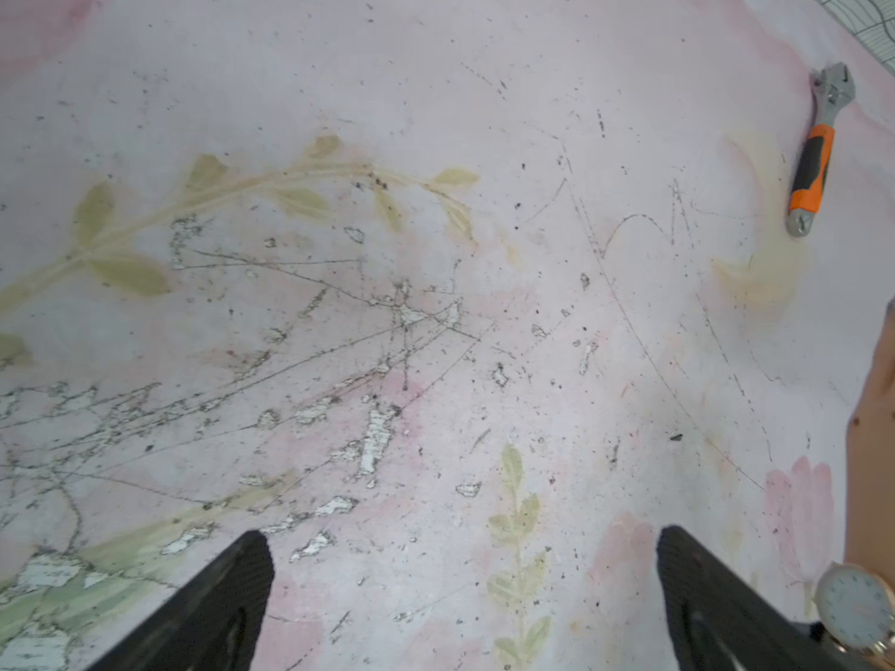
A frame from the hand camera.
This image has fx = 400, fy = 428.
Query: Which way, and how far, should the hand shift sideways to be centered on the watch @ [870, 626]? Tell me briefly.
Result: Looks like 0.162m right.
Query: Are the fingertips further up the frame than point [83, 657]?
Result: Yes.
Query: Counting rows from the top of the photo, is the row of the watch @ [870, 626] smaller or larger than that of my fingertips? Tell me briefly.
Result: The row number is larger for the watch @ [870, 626].
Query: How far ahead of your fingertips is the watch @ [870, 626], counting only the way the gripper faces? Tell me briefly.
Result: 0.029m forward.
